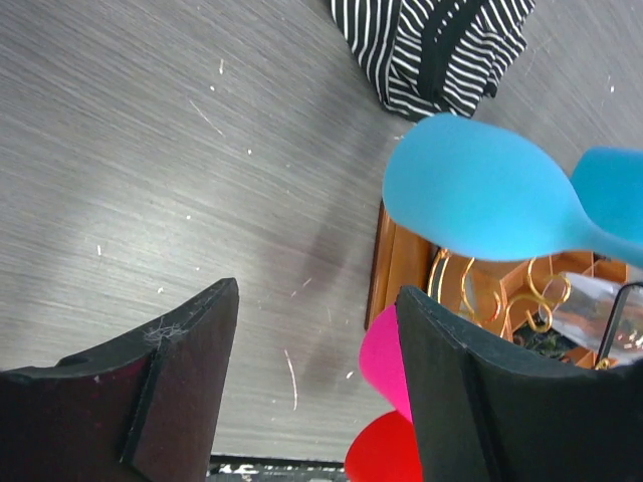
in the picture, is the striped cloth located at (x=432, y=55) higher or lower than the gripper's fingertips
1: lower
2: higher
2
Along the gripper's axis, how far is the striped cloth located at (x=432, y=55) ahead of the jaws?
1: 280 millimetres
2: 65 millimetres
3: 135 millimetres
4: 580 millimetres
1
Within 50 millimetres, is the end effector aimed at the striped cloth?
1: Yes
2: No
2
